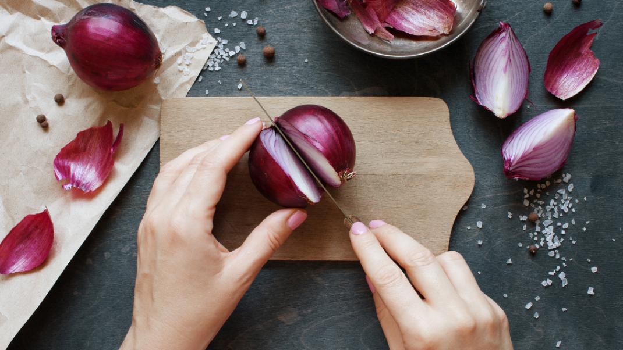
If I set the halved red onion at 500,72 beside the knife blade, which one is bigger?
a) the halved red onion b) the knife blade
b
What's the halved red onion at 500,72's width?
a) 60 millimetres b) 40 millimetres c) 92 millimetres
b
how far is the halved red onion at 500,72 from the knife blade at 322,186 in real life
a) 325 millimetres b) 711 millimetres c) 1555 millimetres d) 149 millimetres
d
